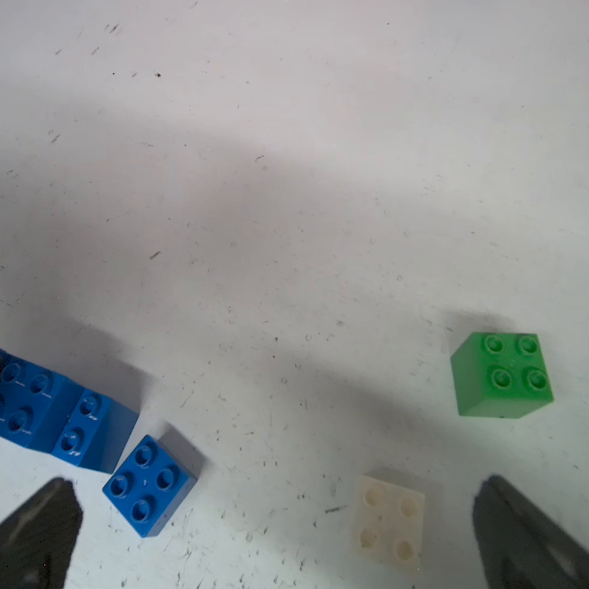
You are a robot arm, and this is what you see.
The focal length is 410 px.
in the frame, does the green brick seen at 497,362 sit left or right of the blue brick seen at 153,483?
right
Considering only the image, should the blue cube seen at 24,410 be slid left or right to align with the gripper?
right
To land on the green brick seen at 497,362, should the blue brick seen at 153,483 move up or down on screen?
up
